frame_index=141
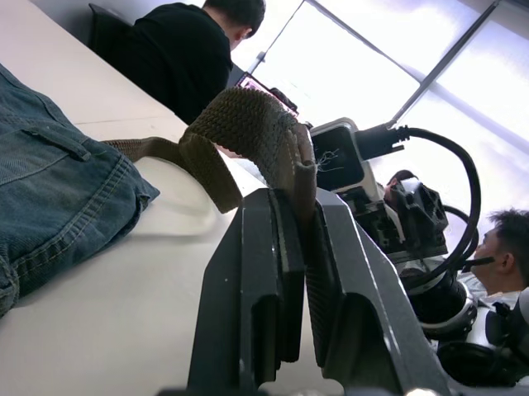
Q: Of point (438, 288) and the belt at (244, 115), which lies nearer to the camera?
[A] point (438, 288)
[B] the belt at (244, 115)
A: B
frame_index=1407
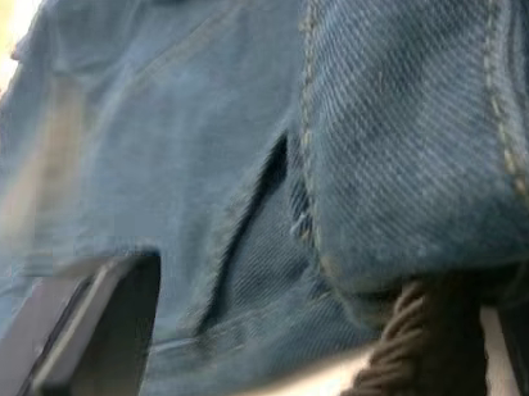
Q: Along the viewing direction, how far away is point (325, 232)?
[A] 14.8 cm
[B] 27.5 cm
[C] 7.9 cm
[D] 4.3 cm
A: C
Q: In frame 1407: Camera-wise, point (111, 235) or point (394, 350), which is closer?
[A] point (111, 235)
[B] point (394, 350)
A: B
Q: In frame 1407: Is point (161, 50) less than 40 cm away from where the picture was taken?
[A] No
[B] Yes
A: B
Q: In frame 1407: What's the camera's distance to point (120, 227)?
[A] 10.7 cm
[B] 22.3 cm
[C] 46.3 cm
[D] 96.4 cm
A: B
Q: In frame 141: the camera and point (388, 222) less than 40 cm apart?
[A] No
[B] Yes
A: B
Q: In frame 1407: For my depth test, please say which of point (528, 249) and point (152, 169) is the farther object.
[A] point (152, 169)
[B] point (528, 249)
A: A
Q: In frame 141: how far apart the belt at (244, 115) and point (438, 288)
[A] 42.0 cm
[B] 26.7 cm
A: B
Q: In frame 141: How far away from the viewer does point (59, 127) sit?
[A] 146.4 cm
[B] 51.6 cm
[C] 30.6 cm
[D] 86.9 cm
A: C
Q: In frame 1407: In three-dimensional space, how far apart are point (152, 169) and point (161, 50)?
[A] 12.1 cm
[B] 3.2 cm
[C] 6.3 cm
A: C
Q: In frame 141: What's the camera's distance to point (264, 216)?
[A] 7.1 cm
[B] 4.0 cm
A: A
